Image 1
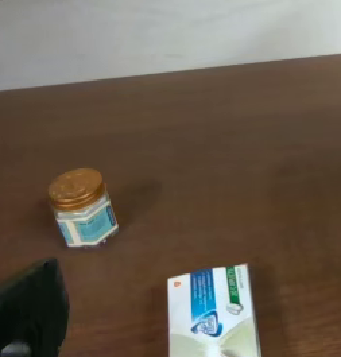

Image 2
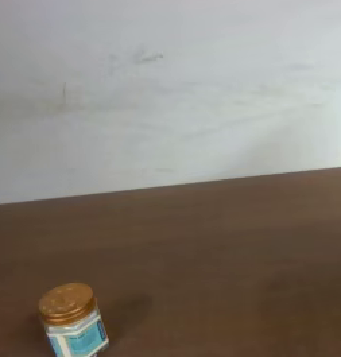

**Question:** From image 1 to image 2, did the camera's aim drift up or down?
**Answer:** up

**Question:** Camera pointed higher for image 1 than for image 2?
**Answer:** no

